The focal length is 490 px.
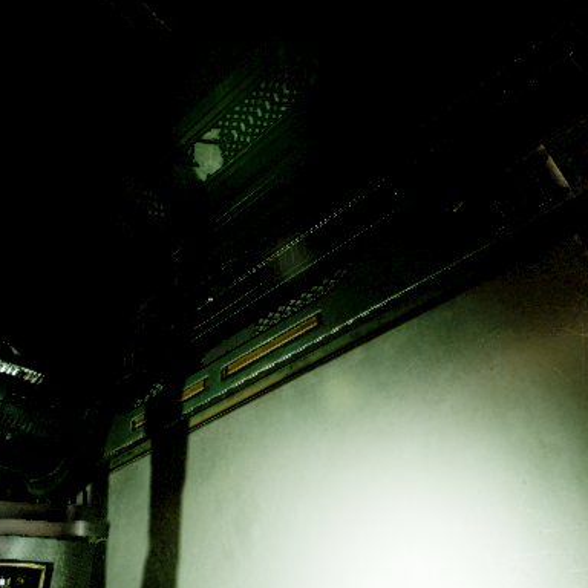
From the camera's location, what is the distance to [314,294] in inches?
98.4

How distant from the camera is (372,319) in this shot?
207cm

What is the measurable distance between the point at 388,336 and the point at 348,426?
15.7 inches

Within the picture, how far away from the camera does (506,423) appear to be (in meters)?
1.50

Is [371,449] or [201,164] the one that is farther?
[201,164]

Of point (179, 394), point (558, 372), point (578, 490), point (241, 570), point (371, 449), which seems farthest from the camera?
point (179, 394)

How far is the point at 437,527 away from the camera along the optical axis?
4.86 ft

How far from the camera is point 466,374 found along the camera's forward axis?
1.67 meters

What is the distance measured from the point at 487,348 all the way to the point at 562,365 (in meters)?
0.25

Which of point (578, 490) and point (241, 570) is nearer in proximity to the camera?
point (578, 490)

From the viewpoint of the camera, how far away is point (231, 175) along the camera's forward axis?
3.36 metres

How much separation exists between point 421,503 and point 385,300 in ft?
2.66

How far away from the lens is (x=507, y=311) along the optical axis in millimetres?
1681

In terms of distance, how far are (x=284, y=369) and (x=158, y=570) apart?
1.10 meters

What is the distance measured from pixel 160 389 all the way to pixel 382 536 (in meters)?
1.84

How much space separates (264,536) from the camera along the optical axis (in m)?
1.91

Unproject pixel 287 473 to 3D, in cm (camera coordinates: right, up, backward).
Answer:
(-3, -75, -198)

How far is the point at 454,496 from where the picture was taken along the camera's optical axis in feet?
4.90

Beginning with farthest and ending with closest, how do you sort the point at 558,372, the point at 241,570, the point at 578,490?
1. the point at 241,570
2. the point at 558,372
3. the point at 578,490

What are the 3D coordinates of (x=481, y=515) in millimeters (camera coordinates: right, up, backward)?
(573, -678, -1413)

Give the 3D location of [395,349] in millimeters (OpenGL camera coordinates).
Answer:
(408, -229, -1919)

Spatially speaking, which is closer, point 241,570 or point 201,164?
point 241,570

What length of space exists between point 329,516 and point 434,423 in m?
0.53
